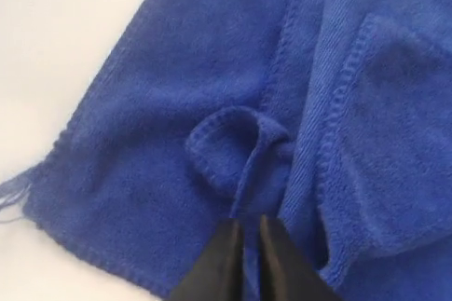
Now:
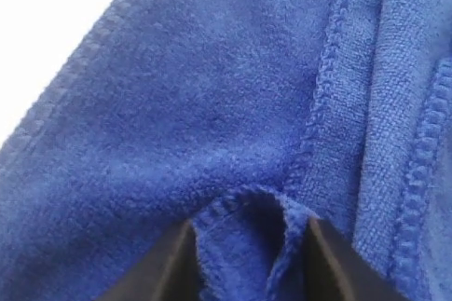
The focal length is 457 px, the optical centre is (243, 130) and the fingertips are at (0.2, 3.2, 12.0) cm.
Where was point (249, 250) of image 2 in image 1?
[234, 145]
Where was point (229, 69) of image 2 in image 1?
[223, 29]
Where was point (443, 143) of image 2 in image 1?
[361, 70]
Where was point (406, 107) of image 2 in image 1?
[335, 48]
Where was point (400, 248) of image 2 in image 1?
[324, 136]
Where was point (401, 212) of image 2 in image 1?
[327, 115]
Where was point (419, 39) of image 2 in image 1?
[348, 0]
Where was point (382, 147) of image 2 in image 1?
[318, 75]
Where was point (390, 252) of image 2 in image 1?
[319, 139]
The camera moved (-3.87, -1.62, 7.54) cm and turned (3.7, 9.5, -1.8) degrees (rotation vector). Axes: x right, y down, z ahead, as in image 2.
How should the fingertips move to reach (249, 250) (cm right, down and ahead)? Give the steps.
In image 1: (234, 145)
Lens distortion: small
Without the rotation = (234, 145) rotated by (-3.7, -9.5, 1.8) degrees = (156, 174)
Disparity in x = 156 - 249 = -93 px
Pixels from centre = 156 - 243 = -87 px
Depth = (focal length * move right - pixels from centre * move ahead) / disparity = (457 * (-3.87) - (-87) * 7.54) / (-93) = (-1768.59 - (-655.98)) / (-93) = -1112.61 / (-93) = 12.0 cm
Right of the camera = (x - centre x) * depth / focal length = (249 - 243) * 12.0 / 457 = 0.2 cm
Down from the camera = (y - centre y) * depth / focal length = (250 - 130) * 12.0 / 457 = 3.2 cm
From the fingertips = (right, down, depth) - fingertips = (0.2, 3.2, 12.0) - (0.2, 3.2, 12.0) = (0.0, 0.0, 0.0) cm
Would closing now pinch that exact spot? yes
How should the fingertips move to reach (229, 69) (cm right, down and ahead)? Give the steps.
In image 1: (223, 29)
Lens distortion: small
Without the rotation = (223, 29) rotated by (-3.7, -9.5, 1.8) degrees = (149, 56)
Disparity in x = 149 - 229 = -80 px
Pixels from centre = 149 - 243 = -94 px
Depth = (focal length * move right - pixels from centre * move ahead) / disparity = (457 * (-3.87) - (-94) * 7.54) / (-80) = (-1768.59 - (-708.76)) / (-80) = -1059.83 / (-80) = 13.2 cm
Right of the camera = (x - centre x) * depth / focal length = (229 - 243) * 13.2 / 457 = -0.4 cm
Down from the camera = (y - centre y) * depth / focal length = (69 - 130) * 13.2 / 457 = -1.8 cm
From the fingertips = (right, down, depth) - fingertips = (-0.4, -1.8, 13.2) - (0.2, 3.2, 12.0) = (-0.6, -5.0, 1.2) cm
Would closing now pinch that exact spot? no
